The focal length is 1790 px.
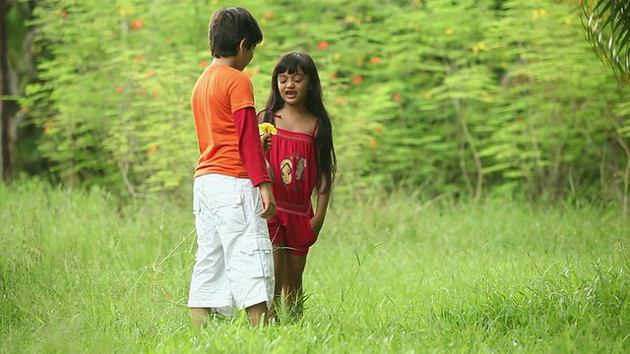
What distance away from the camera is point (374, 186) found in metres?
25.1

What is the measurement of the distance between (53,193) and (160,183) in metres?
2.31

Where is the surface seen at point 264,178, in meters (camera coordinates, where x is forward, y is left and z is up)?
(8.77, 0.25, -0.01)

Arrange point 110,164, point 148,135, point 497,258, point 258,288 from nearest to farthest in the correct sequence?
point 258,288 < point 497,258 < point 148,135 < point 110,164

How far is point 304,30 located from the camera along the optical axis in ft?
77.0

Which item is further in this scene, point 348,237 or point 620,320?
point 348,237

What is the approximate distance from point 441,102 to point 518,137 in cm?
357

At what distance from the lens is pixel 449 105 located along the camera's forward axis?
26.5 meters

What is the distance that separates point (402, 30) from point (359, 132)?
4.29 meters

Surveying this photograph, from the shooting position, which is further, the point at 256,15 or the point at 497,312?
the point at 256,15

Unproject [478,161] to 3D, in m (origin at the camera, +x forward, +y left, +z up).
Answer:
(24.62, -2.25, 0.21)

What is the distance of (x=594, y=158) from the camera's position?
2487 centimetres

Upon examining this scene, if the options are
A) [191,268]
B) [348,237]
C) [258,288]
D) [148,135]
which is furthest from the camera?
[148,135]

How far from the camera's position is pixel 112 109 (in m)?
24.6

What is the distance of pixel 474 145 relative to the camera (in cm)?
2516

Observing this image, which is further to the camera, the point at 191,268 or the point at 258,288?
the point at 191,268

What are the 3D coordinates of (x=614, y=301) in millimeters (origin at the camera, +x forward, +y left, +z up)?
(9852, -1648, -685)

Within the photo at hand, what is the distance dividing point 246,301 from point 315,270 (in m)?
5.81

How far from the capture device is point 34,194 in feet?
69.5

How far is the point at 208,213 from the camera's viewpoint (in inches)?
358

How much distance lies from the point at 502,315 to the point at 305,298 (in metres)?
1.16

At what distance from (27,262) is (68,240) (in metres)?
3.13

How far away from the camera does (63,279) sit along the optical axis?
1179cm
